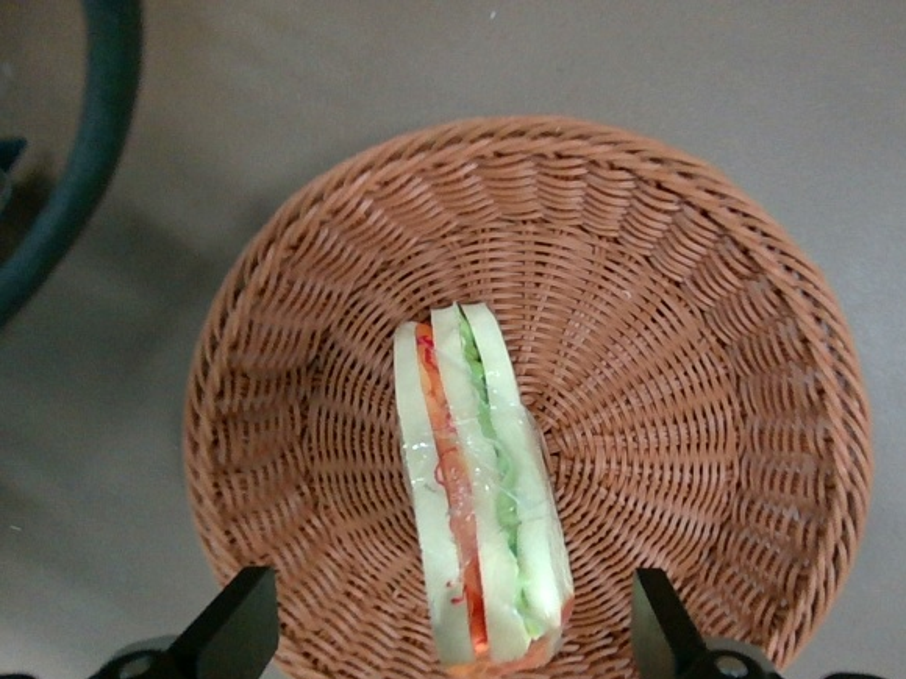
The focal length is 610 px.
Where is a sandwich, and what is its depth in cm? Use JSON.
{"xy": [477, 492], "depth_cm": 22.1}
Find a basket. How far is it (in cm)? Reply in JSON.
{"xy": [703, 312], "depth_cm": 28.2}
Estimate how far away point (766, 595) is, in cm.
26.9
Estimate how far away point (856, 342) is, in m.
0.290
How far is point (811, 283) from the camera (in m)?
0.235
